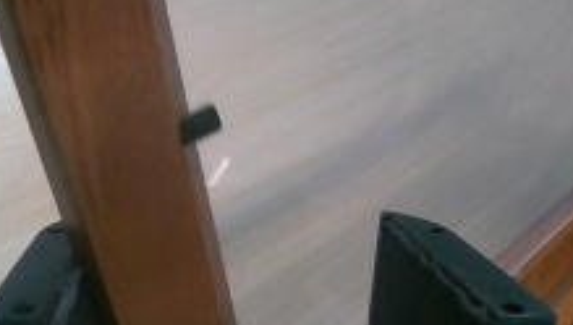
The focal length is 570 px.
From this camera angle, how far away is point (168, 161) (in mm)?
71

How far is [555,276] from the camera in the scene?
21.0 centimetres

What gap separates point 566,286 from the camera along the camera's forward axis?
20.9 centimetres

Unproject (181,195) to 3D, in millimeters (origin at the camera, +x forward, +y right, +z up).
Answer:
(73, -14, -4)

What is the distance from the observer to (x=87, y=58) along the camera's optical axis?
0.063 meters

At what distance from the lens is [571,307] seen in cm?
20.0

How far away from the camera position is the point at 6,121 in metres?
0.218

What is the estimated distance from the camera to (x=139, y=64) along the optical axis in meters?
0.067

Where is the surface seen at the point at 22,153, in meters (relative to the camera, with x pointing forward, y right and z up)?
(0.211, -0.104, 0.004)

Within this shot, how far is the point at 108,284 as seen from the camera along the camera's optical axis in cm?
6.8

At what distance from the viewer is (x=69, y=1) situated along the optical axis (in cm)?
6.0
